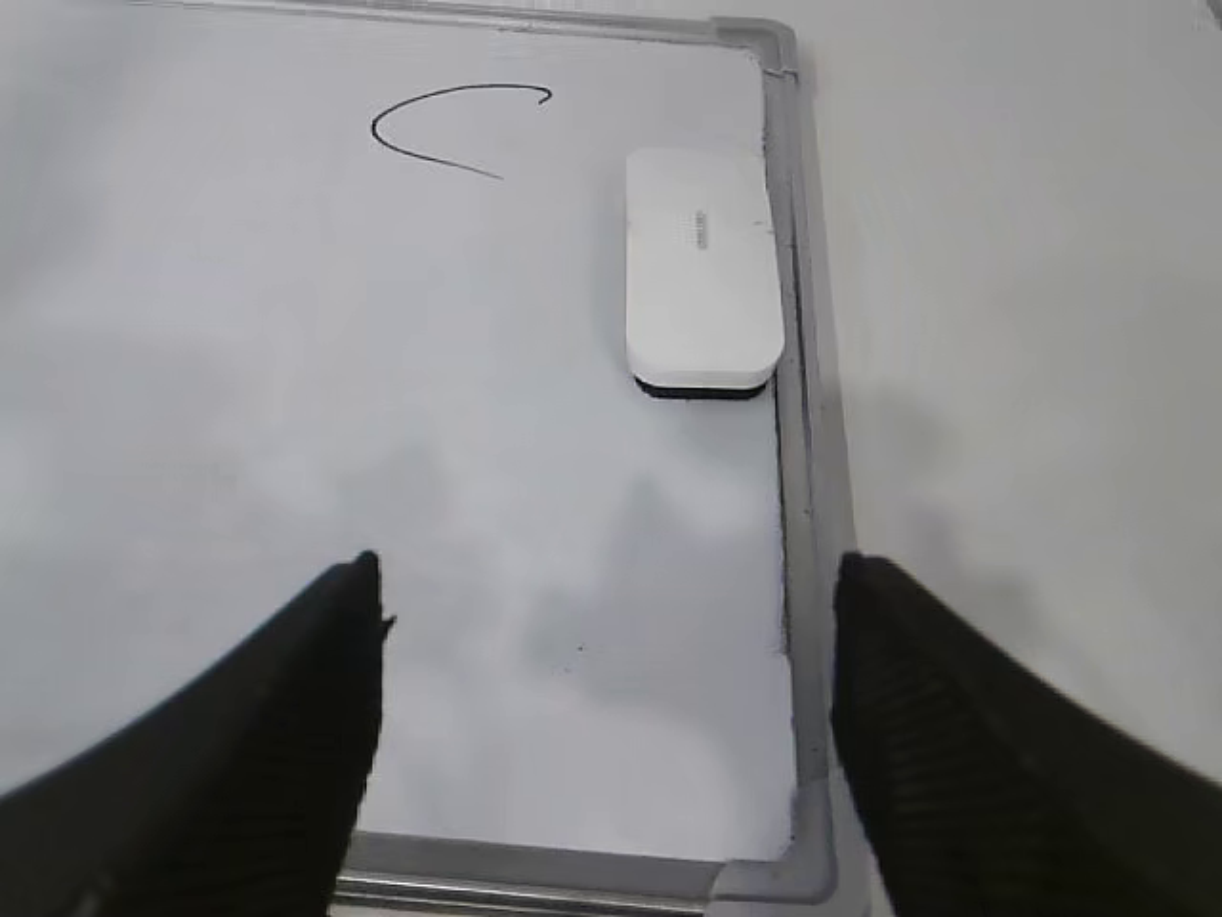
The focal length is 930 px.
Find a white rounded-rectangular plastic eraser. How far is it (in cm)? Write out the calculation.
Pixel: (707, 319)
Opposite edges: (627, 270), (778, 270)
Span in pixels = 778 - 627 = 151 px
True span ≈ 6.0 cm
Depth = focal length * true span / span in pixels = 930 * 6.0 / 151 = 37.0 cm
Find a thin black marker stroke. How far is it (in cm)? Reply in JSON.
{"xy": [478, 86], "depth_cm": 48.9}
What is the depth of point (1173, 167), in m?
0.48
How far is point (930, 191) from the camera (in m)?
0.46
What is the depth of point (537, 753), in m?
0.30
